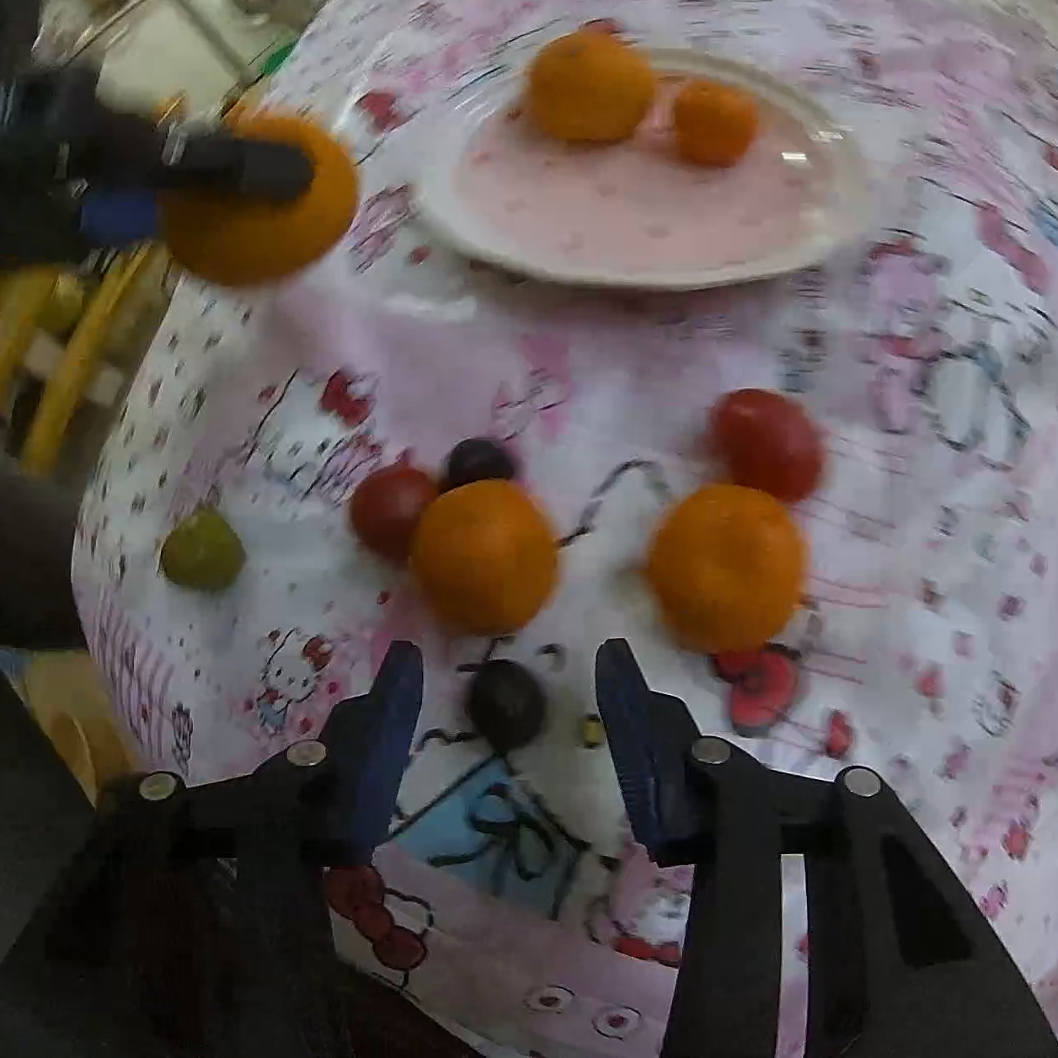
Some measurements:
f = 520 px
Set the gripper width for the dark grape @ (506, 706): how wide is it? Measure in centimetres. Number only. 2
Checking: how far is the green grape @ (200, 548) from my camera right now? Measure in centimetres. Number only. 16
